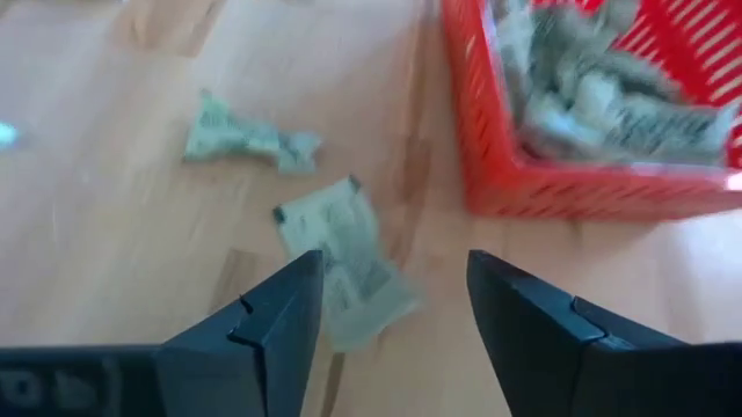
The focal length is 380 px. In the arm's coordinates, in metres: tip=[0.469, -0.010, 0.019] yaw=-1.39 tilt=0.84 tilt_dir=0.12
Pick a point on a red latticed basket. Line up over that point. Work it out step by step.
Red latticed basket: pixel (684, 35)
Spot straight below the gripper: (396, 287)
Gap right in the image ≈ 0.125 m
Gap up in the image ≈ 0.105 m
Image right, in the arm's axes = (cos(yaw), sin(yaw)) = (cos(-1.39), sin(-1.39)) = (0.180, -0.984)
Image up, in the arm's axes = (-sin(yaw), cos(yaw)) = (0.984, 0.180)
Move = gap right × image right + gap up × image up = 0.125 × (0.180, -0.984) + 0.105 × (0.984, 0.180) = (0.126, -0.104) m
Goal = tip + move = (0.469, -0.010) + (0.126, -0.104) = (0.595, -0.114) m
Distance to move = √(0.126² + (-0.104)²) = 0.163 m
Lined up to begin with (within 0.02 m)? 0.163 ≥ 0.02, so no
